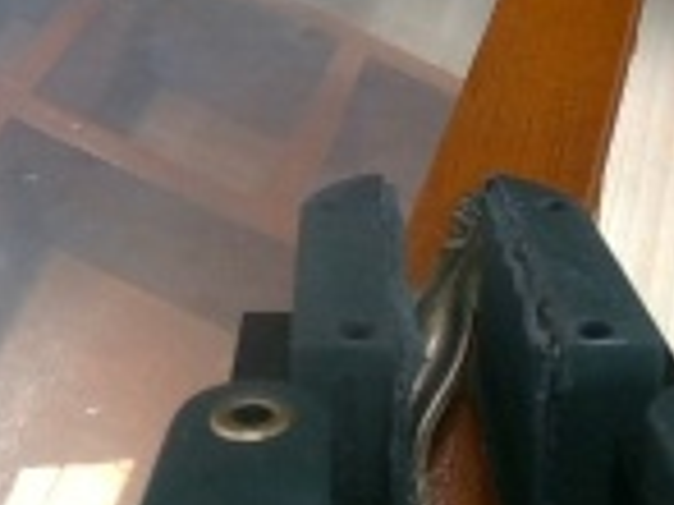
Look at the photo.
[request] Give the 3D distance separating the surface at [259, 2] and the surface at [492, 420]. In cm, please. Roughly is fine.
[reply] ~14 cm
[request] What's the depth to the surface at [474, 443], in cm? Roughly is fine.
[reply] Maybe 10 cm.
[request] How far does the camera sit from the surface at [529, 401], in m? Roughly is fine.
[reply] It's roughly 0.08 m from the lens.
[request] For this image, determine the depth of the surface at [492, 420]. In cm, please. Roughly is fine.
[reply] The camera is 9 cm from the surface at [492, 420].
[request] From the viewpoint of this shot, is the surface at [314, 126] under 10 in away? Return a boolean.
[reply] true
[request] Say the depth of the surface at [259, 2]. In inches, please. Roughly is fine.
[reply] The camera is 8 in from the surface at [259, 2].
